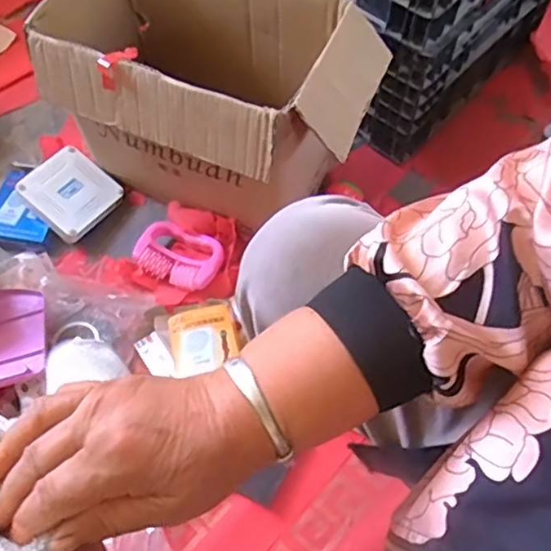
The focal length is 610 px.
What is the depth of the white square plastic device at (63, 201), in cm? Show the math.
Edge pixels: (41, 164), (100, 221)
Actual size ≈ 13.2 cm
Size in the image = √((100 − 41)² + (221 − 164)²) = 82 px
Distance from the camera = focal length × actual size ÷ size in the image = 610 × 13.2 ÷ 82 = 98.2 cm
